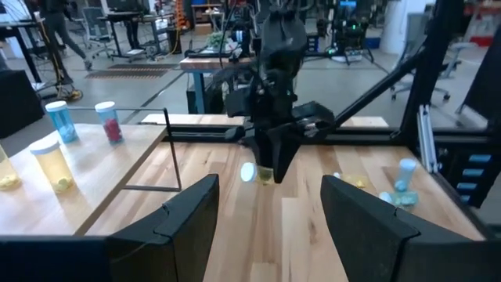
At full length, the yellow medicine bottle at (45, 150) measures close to 0.062 m.
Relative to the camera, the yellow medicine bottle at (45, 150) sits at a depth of 0.267 m.
